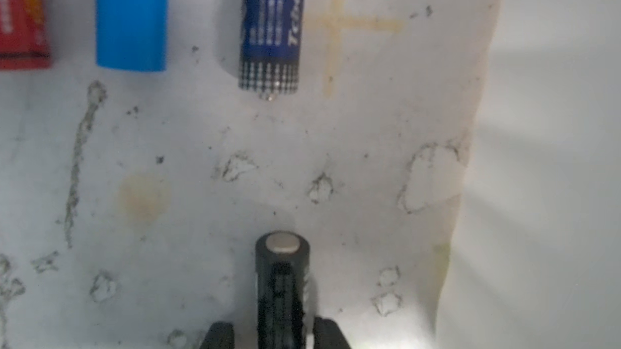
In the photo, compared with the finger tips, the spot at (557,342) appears lower.
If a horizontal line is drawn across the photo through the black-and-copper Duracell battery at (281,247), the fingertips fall below it.
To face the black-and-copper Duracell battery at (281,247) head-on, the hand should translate 0.2 cm to the right and 2.6 cm up.
